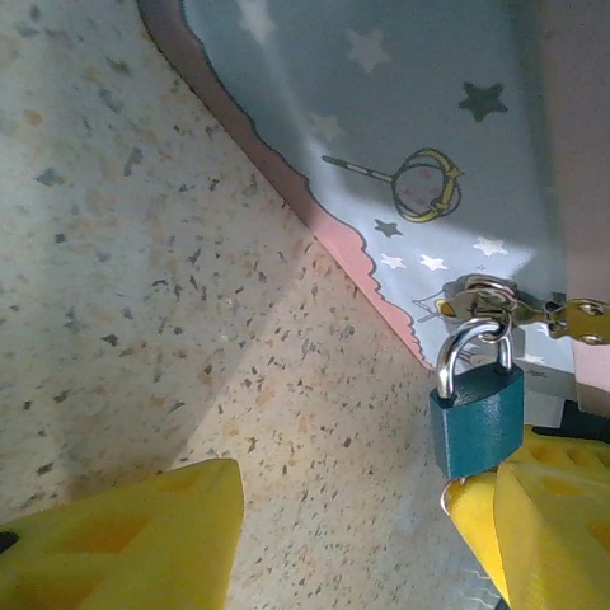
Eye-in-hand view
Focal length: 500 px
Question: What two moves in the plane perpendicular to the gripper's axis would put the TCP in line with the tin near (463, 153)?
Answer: 0.014 m right, then 0.059 m up

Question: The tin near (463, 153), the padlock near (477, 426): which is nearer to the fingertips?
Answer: The padlock

